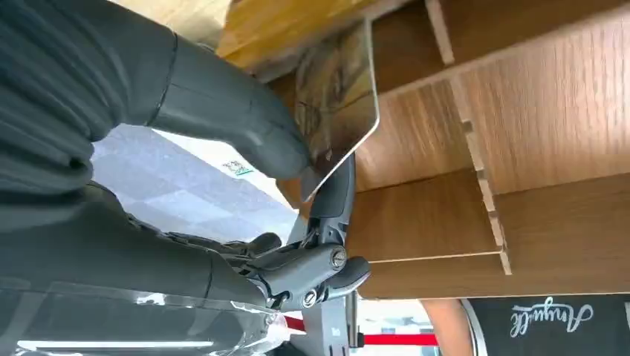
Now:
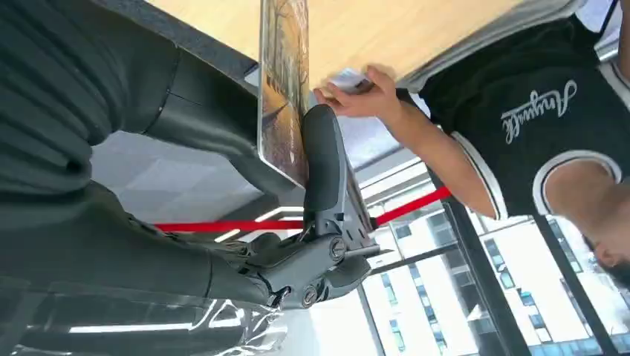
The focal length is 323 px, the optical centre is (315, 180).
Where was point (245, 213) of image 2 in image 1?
hidden
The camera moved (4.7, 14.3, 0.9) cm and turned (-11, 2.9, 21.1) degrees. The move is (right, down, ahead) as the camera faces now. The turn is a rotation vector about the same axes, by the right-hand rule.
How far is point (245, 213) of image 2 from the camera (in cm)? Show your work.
Match in image 1: hidden, so can't triangulate
Depth ~ 401.3 cm
